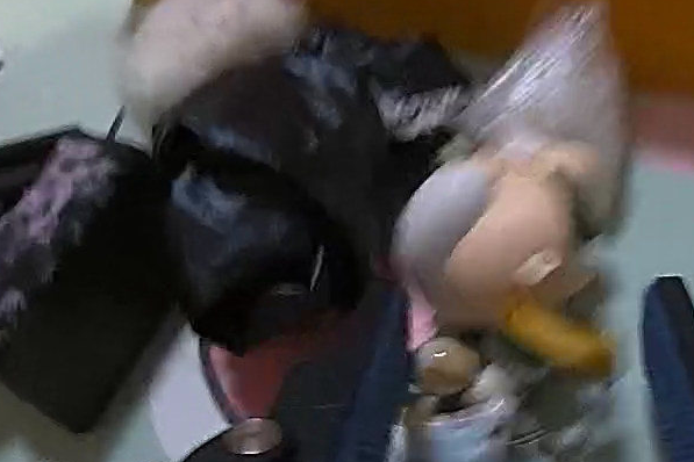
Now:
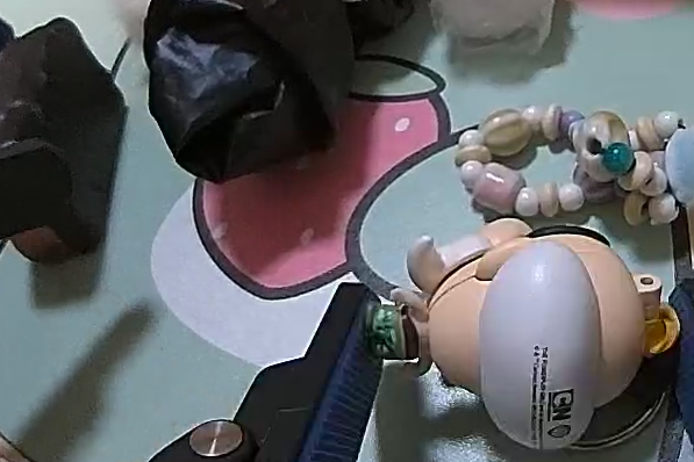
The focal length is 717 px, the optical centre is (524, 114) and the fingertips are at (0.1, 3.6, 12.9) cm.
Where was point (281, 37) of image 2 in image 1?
[321, 194]
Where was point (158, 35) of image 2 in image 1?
[174, 172]
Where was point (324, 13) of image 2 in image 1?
[368, 153]
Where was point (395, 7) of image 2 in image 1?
[446, 142]
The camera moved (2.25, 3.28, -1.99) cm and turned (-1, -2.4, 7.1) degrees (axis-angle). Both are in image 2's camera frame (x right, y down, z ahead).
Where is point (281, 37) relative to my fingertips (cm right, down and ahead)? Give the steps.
Match in image 1: (321, 194)
Lens distortion: small
With the camera's turn undone = (321, 194) rotated by (1, 2.4, -7.1) degrees = (364, 203)
Disparity in y = 203 - 37 = 166 px
Pixels from centre = 203 - 114 = 89 px
Depth = (focal length · move down - pixels from centre · move ahead) / disparity = (717 · 3.28 - 89 · (-1.99)) / 166 = (2351.76 - (-177.11)) / 166 = 2528.87 / 166 = 15.2 cm
Right of the camera ≈ -5.4 cm
Down from the camera ≈ -1.7 cm
From the fingertips = (right, down, depth) - fingertips = (-5.4, -1.7, 15.2) - (0.1, 3.6, 12.9) = (-5.5, -5.3, 2.3) cm
Between the fingers? no
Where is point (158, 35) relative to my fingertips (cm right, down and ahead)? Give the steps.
Match in image 1: (174, 172)
Lens distortion: too large to triangulate
Depth by eye ≈ 14.2 cm
Right of the camera ≈ -8.0 cm
Down from the camera ≈ -1.7 cm
From the fingertips = (right, down, depth) - fingertips = (-8.0, -1.7, 14.2) - (0.1, 3.6, 12.9) = (-8.1, -5.3, 1.3) cm
Between the fingers? no
